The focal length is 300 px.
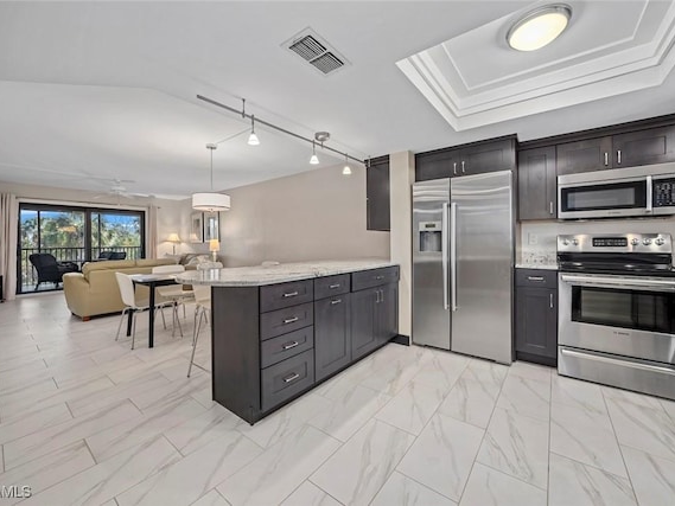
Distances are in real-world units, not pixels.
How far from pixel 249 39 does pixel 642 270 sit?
3255mm

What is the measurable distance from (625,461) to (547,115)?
2420 mm

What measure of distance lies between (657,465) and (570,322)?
1240 mm

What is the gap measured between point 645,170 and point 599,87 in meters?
1.01

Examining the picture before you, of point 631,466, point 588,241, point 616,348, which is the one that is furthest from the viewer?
point 588,241

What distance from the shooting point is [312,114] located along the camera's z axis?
8.29ft

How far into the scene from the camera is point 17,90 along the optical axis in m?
2.53

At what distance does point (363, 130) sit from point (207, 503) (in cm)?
291

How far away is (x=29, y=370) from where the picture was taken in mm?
2706

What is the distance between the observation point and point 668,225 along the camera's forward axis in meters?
2.79

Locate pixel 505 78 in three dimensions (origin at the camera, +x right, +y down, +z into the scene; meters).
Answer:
(1.28, -1.33, 2.32)

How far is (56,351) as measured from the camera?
10.4ft

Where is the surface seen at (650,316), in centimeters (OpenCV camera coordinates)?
(250, 51, 247)

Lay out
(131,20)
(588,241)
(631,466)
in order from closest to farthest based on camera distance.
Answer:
(131,20)
(631,466)
(588,241)

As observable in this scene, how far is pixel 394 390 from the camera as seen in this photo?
8.05ft

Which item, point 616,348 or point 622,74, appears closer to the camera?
point 622,74

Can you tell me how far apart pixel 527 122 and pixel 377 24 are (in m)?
1.87

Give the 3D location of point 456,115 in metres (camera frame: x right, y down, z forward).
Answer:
(1.06, -1.23, 2.71)

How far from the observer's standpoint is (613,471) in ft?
5.32

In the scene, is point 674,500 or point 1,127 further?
point 1,127

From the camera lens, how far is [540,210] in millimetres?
3088

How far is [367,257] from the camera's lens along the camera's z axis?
4332 millimetres

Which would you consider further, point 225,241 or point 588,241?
point 225,241
